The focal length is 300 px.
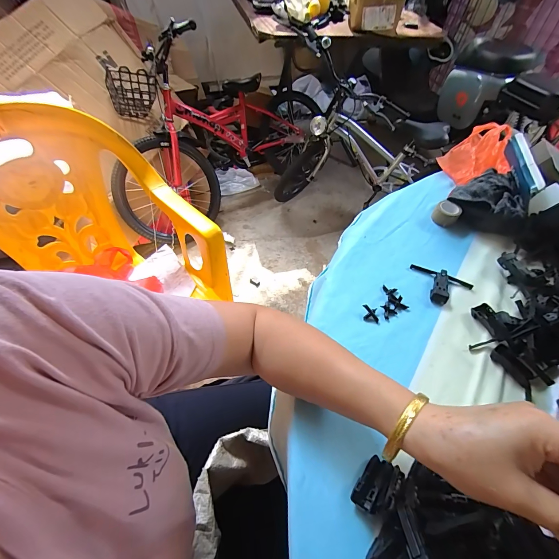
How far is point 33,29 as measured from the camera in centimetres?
129.1

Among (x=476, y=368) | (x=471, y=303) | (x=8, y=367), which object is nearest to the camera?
(x=8, y=367)

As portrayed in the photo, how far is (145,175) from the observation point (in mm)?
857

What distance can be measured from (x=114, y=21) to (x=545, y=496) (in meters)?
2.20

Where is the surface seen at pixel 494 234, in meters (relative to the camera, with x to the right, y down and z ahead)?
(0.343, -0.072, 0.475)

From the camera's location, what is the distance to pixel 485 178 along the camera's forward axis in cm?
49.0

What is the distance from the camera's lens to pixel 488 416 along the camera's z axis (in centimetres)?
19.3

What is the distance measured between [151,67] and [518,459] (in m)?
1.92

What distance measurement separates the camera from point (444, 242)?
0.47 metres

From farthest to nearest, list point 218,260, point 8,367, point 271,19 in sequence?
point 271,19 > point 218,260 > point 8,367

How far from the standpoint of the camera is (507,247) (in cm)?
45.8

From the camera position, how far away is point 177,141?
1466mm

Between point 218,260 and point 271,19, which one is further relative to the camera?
point 271,19

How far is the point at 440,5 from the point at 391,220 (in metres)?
2.53

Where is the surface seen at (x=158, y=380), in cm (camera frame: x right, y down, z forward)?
(-9.7, 8.1, 24.5)

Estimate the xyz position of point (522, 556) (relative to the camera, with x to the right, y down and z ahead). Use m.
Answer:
(0.188, 0.214, 0.236)

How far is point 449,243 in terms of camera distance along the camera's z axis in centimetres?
46.8

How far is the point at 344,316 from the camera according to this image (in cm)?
38.8

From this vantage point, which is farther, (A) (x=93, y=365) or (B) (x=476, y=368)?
(B) (x=476, y=368)

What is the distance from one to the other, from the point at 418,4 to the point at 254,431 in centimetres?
269.1

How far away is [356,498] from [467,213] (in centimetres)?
43.0

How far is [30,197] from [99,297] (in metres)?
0.78

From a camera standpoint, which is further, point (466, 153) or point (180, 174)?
point (180, 174)
